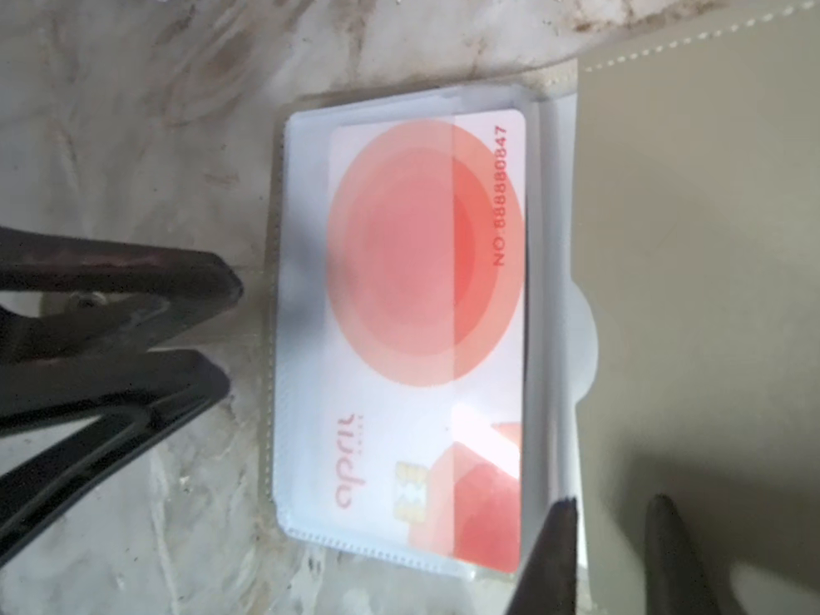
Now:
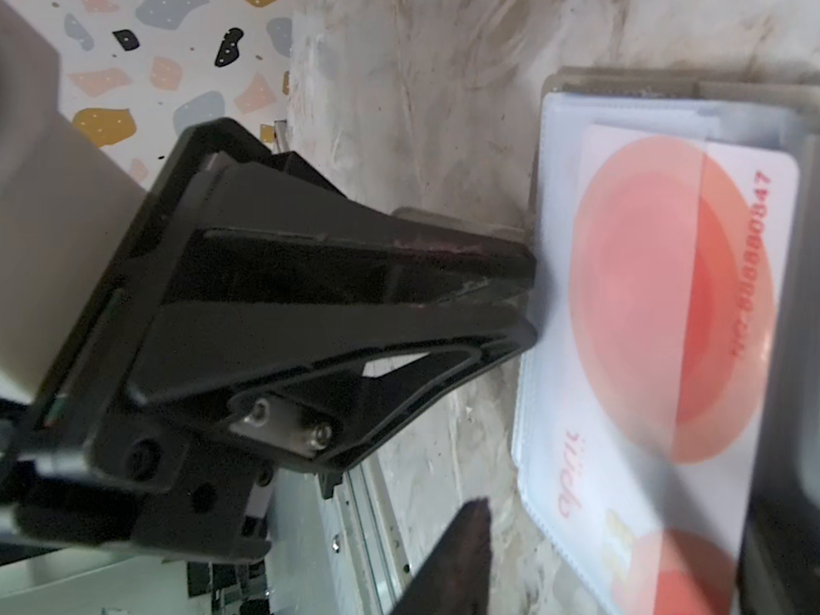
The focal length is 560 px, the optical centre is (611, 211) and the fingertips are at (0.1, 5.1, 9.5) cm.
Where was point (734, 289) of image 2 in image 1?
[490, 215]
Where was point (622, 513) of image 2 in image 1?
[412, 457]
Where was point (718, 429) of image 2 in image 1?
[491, 329]
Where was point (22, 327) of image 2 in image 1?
out of view
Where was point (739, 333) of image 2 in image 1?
[498, 246]
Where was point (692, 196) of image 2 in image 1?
[446, 158]
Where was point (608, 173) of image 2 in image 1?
[362, 164]
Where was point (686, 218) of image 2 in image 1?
[442, 176]
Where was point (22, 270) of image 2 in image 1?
out of view
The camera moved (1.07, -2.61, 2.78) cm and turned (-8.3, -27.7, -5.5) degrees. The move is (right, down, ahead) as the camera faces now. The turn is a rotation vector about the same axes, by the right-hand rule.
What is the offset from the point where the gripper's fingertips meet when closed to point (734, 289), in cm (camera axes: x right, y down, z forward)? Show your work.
Same point in image 1: (490, 215)
Lens distortion: small
Corrected for the turn = (490, 215) rotated by (8.3, 27.7, 5.5) degrees = (771, 133)
Shift in y = 133 − 289 = -156 px
Pixels from centre = 133 − 211 = -78 px
Depth = (focal length × move down − pixels from centre × move ahead) / shift = (560 × (-2.61) − (-78) × 2.78) / (-156) = (-1461.6 − (-216.84)) / (-156) = -1244.76 / (-156) = 8.0 cm
Right of the camera = (x − centre x) × depth / focal length = (734 − 611) × 8.0 / 560 = 1.8 cm
Down from the camera = (y − centre y) × depth / focal length = (289 − 211) × 8.0 / 560 = 1.1 cm
From the fingertips = (right, down, depth) − fingertips = (1.8, 1.1, 8.0) − (0.1, 5.1, 9.5) = (1.7, -4.0, -1.5) cm
Would the fingertips close on that exact spot? no
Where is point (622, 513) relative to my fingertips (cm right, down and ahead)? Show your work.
Same point in image 1: (412, 457)
Lens distortion: small
Corrected for the turn = (412, 457) rotated by (8.3, 27.7, 5.5) degrees = (677, 349)
Shift in y = 349 − 513 = -164 px
Pixels from centre = 349 − 211 = 138 px
Depth = (focal length × move down − pixels from centre × move ahead) / shift = (560 × (-2.61) − 138 × 2.78) / (-164) = (-1461.6 − 383.64) / (-164) = -1845.24 / (-164) = 11.3 cm
Right of the camera ≈ 0.2 cm
Down from the camera ≈ 5.7 cm
From the fingertips = (right, down, depth) − fingertips = (0.2, 5.7, 11.3) − (0.1, 5.1, 9.5) = (0.1, 0.6, 1.8) cm
Would the fingertips close on that exact spot? maybe
